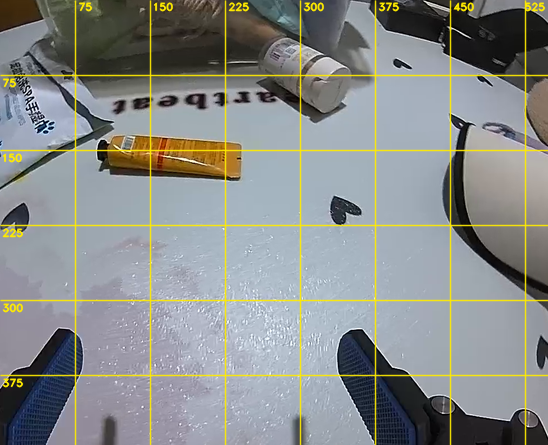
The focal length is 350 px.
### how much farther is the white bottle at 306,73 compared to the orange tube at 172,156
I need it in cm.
3.7 cm

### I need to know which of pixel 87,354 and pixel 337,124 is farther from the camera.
pixel 337,124

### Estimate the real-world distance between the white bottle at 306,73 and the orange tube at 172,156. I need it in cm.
13.9 cm

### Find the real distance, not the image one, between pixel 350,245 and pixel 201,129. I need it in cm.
15.8 cm

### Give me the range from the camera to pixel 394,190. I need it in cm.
26.8 cm

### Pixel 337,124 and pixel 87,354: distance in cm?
27.3 cm

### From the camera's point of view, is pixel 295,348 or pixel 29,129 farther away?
pixel 29,129

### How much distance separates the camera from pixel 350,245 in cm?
23.3 cm

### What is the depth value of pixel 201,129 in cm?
28.5 cm

